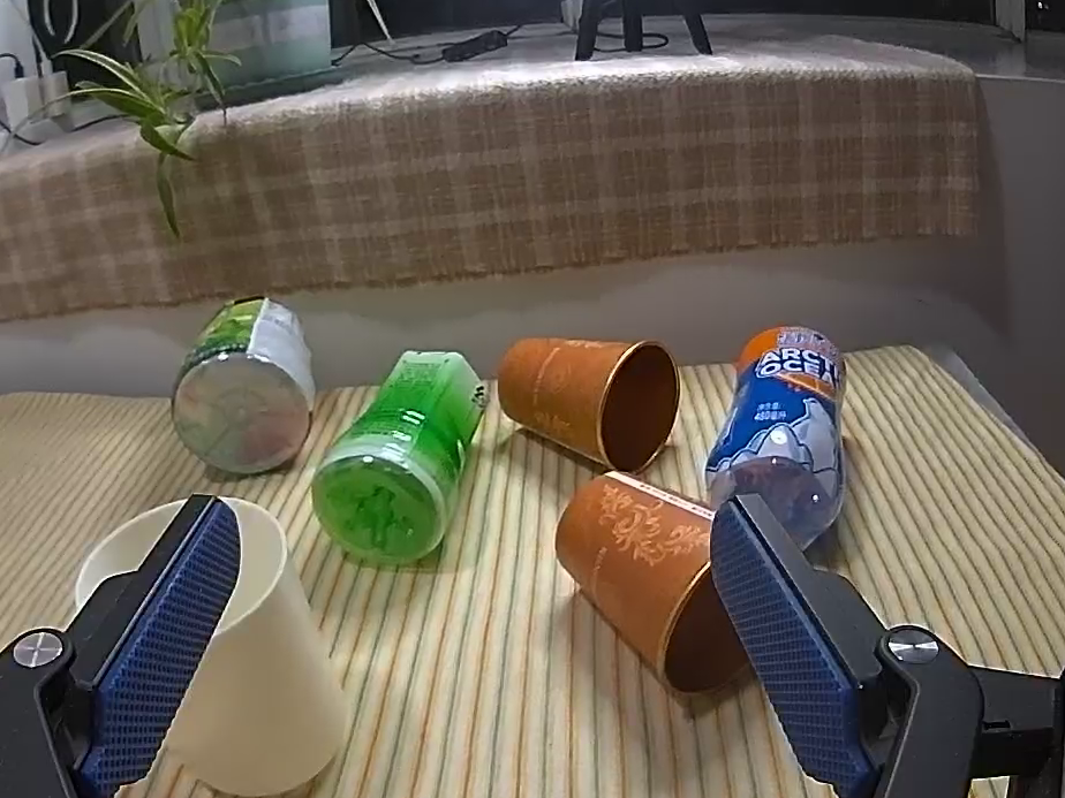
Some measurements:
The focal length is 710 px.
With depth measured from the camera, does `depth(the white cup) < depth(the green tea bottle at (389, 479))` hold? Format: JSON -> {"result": "yes"}
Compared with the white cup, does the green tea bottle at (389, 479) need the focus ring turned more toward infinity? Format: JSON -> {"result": "yes"}
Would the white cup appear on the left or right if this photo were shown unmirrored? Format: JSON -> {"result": "left"}
